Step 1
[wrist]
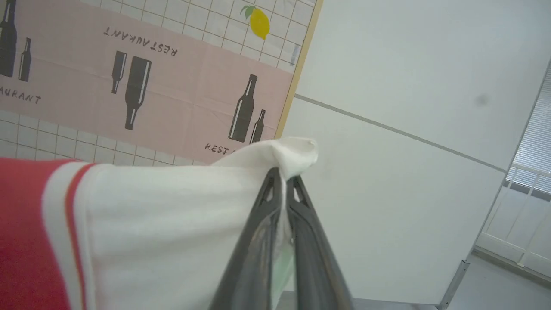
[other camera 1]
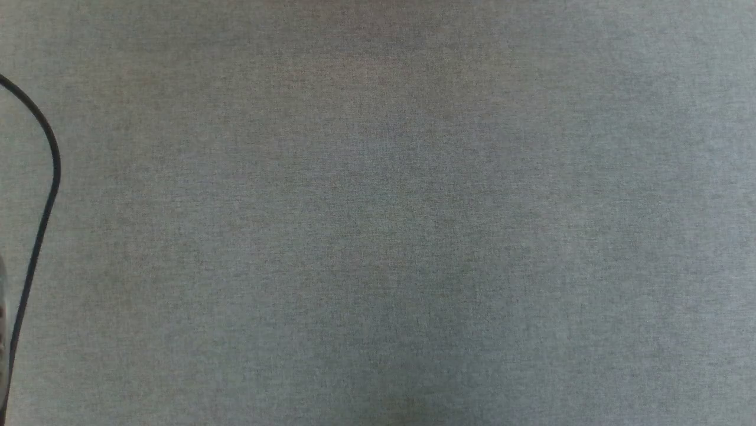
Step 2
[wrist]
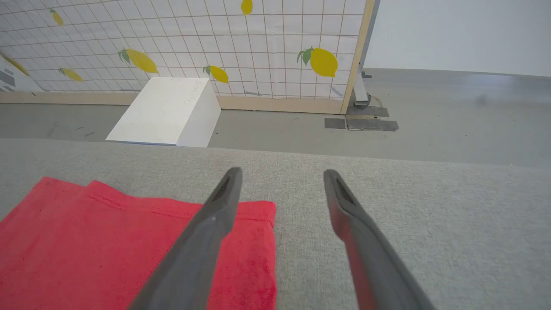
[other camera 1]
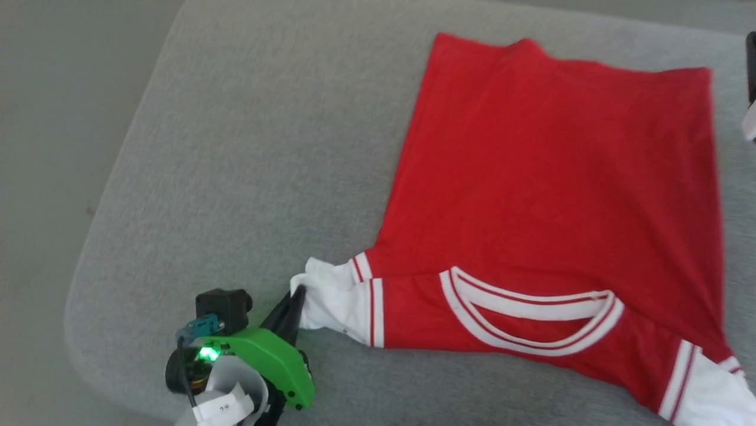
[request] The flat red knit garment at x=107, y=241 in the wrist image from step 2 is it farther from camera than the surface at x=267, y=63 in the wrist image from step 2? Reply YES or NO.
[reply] NO
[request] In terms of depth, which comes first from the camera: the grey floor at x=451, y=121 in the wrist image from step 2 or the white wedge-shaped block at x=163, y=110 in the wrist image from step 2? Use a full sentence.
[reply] Of the two, the grey floor at x=451, y=121 in the wrist image from step 2 and the white wedge-shaped block at x=163, y=110 in the wrist image from step 2, the one nearest the camera is the white wedge-shaped block.
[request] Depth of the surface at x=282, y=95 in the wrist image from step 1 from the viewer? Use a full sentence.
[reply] Judging by eye, the surface at x=282, y=95 in the wrist image from step 1 is 61.2 cm from the camera.
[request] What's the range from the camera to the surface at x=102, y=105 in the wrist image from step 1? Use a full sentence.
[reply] Looking through the camera, the surface at x=102, y=105 in the wrist image from step 1 is about 53.1 cm away.
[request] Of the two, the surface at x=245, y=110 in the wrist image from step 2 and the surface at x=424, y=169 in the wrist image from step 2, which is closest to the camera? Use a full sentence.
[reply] Depth-wise, of the surface at x=245, y=110 in the wrist image from step 2 and the surface at x=424, y=169 in the wrist image from step 2, the nearer is the surface at x=424, y=169 in the wrist image from step 2.
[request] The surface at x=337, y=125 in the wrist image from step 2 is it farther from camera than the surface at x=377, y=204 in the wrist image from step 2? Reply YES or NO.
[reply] YES
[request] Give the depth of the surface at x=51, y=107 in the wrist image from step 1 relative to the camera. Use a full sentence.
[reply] The surface at x=51, y=107 in the wrist image from step 1 lies at roughly 50.9 cm from the camera.
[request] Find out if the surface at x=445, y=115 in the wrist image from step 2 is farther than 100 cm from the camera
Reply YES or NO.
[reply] NO
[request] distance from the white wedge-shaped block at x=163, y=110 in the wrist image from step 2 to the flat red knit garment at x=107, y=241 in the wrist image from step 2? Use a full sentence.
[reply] A straight line from the white wedge-shaped block at x=163, y=110 in the wrist image from step 2 to the flat red knit garment at x=107, y=241 in the wrist image from step 2 would be 53.8 cm long.
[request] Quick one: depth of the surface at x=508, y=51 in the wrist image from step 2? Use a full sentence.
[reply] The range from the camera to the surface at x=508, y=51 in the wrist image from step 2 is 69.3 cm.
